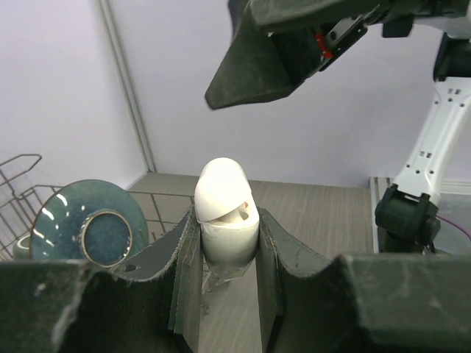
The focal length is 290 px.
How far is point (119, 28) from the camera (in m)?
0.832
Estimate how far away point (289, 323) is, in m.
0.062
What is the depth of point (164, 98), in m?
0.892
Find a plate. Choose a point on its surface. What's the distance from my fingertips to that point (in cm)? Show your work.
Where the fingertips would meet: at (229, 213), depth ≈ 14.9 cm
Plate: at (92, 220), depth ≈ 45.6 cm
Ahead = object depth - fingertip depth = 45.6 - 14.9 = 30.7 cm
Right of the fingertips ≈ -22.5 cm
Down from the fingertips ≈ 5.0 cm
Distance = √(ahead² + right² + down²) = √(30.7² + (-22.5)² + 5.0²) = 38.4 cm
